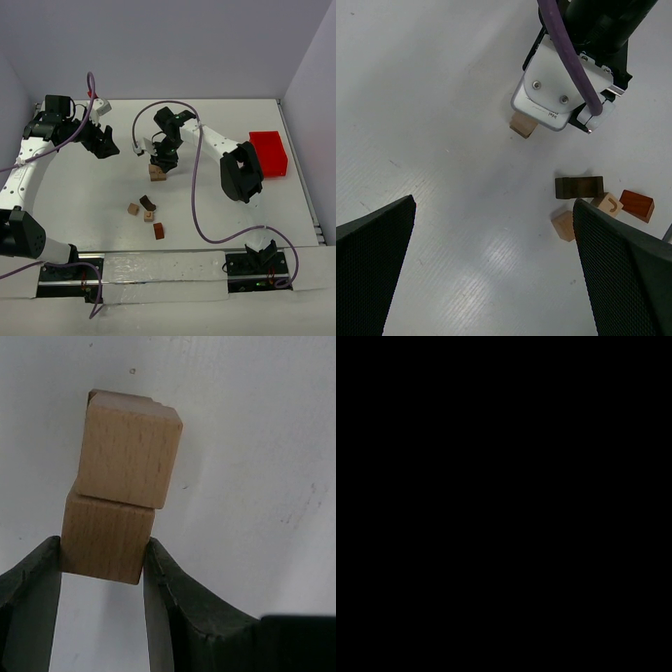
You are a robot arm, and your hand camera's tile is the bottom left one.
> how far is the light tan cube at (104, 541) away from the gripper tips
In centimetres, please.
The light tan cube at (104, 541) is located 1.6cm from the end effector's fingertips.
